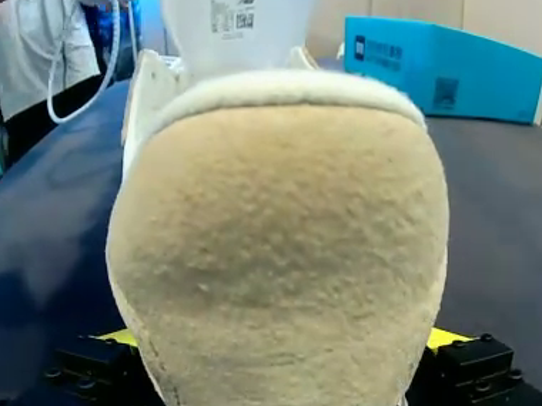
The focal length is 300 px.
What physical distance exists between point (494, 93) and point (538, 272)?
0.376 metres

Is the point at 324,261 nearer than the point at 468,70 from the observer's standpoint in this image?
Yes

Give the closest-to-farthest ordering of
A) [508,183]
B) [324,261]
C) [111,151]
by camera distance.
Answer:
[324,261] → [508,183] → [111,151]

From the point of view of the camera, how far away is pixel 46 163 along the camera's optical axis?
1.091 ft

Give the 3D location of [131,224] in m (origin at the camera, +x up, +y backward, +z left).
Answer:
(-0.004, -0.050, 0.025)

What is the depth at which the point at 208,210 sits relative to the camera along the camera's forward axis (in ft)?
0.150

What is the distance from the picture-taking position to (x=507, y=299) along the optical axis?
130mm

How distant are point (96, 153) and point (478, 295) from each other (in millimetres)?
413

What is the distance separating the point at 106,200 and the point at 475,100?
520 mm

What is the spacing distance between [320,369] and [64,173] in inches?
14.35

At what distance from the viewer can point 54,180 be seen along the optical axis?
285 mm

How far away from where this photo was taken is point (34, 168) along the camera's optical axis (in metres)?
0.324

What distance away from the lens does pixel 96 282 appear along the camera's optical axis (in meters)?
0.162

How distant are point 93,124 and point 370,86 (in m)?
0.531

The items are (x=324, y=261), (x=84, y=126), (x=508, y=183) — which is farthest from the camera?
(x=84, y=126)

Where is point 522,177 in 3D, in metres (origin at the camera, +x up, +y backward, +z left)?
(0.032, -0.244, -0.276)

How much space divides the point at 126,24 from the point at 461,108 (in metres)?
2.044

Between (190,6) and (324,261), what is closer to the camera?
(324,261)

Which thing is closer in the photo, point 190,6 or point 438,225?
point 438,225

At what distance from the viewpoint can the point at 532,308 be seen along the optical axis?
0.121 m

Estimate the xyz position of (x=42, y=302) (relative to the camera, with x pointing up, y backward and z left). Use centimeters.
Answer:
(-6.3, -14.6, 15.1)

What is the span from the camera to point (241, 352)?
1.93 inches

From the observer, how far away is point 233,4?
122 millimetres
